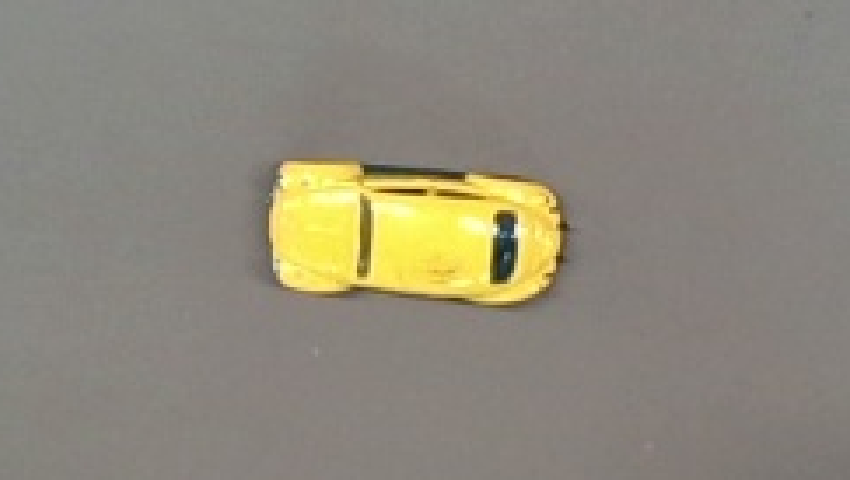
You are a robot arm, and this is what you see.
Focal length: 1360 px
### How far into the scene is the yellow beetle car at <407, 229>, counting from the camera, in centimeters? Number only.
47.8

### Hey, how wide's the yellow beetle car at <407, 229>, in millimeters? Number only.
46

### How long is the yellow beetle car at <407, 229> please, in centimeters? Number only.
10.7

